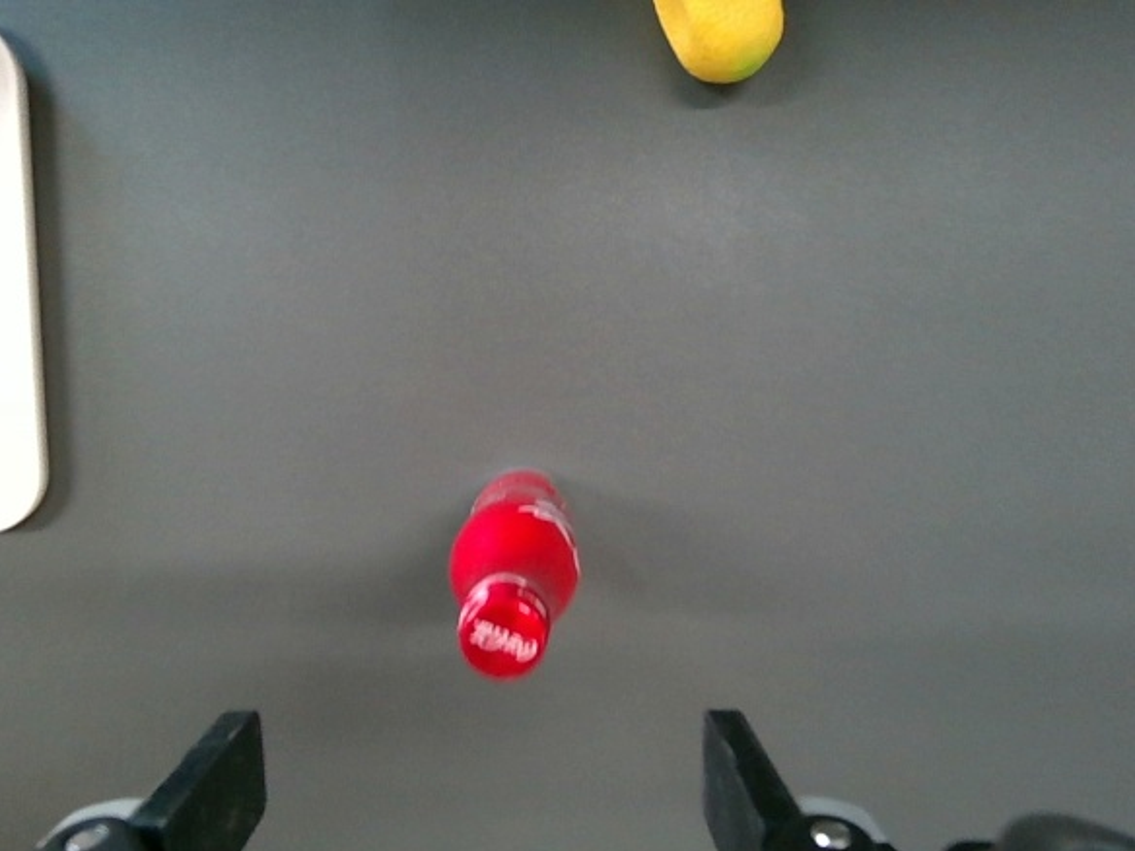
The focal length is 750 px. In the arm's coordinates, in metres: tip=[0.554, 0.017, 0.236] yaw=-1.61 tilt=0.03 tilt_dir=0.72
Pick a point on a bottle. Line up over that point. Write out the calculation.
Bottle: at (515, 572)
Spot straight below the gripper: (493, 630)
Error right in the picture ≈ 0.006 m
Error up in the picture ≈ 0.010 m
Picture right, in the arm's axes = (cos(yaw), sin(yaw)) = (cos(-1.61), sin(-1.61)) = (-0.039, -0.999)
Picture up, in the arm's axes = (-sin(yaw), cos(yaw)) = (0.999, -0.039)
Move = error right × picture right + error up × picture up = 0.006 × (-0.039, -0.999) + 0.010 × (0.999, -0.039) = (0.010, -0.006) m
Target = tip + move = (0.554, 0.017) + (0.010, -0.006) = (0.564, 0.011) m
Length of the move = √(0.010² + (-0.006)²) = 0.012 m
Lined up before the move (within 0.02 m)? 0.012 < 0.02, so yes
